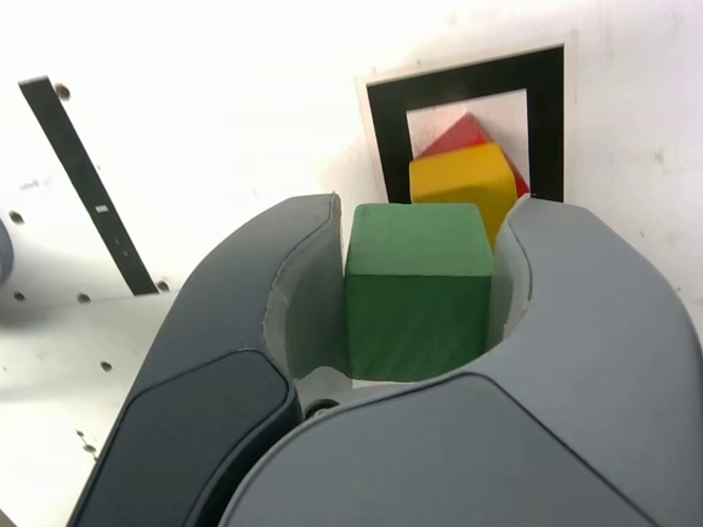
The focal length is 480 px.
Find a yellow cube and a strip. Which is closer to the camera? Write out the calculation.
Yellow cube: pixel (474, 174), depth ≈ 18.9 cm
Strip: pixel (40, 95), depth ≈ 26.6 cm
Depths: 18.9 < 26.6
Closer: yellow cube
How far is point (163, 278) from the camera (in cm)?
32.4
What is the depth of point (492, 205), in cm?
18.2
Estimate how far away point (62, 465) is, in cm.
45.4
